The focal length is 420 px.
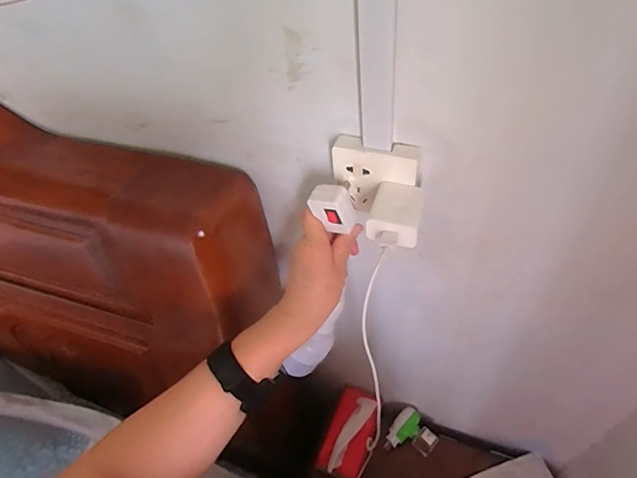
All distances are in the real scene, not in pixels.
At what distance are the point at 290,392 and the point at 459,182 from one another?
63.8cm

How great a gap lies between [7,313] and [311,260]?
65.6cm

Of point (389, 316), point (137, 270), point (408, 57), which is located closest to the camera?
point (408, 57)

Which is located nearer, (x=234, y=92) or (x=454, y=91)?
(x=454, y=91)

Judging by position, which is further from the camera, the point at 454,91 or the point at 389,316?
the point at 389,316

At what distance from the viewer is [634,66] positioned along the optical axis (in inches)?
11.80

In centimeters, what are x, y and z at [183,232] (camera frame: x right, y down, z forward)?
(-14.6, -0.9, 47.0)

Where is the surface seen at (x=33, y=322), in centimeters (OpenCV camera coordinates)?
(-47.9, 13.7, 75.8)

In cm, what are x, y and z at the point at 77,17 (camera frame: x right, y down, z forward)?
(-26.7, -24.8, 46.8)

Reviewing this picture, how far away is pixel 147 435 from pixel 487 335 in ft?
1.467

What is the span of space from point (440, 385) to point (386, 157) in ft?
1.787

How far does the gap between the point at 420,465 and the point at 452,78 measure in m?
0.753

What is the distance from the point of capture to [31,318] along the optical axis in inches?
29.76

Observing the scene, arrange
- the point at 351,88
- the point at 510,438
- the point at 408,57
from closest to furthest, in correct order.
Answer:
the point at 408,57
the point at 351,88
the point at 510,438

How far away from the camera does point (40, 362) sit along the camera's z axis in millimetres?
920

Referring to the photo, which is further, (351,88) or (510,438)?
(510,438)

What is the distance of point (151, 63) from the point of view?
48.0 centimetres

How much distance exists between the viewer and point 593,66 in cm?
30.7

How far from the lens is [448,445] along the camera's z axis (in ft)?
2.779

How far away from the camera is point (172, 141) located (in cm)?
52.5

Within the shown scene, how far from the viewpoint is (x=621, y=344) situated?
493 millimetres

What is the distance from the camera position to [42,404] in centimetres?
72.5

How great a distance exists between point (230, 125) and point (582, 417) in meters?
0.697
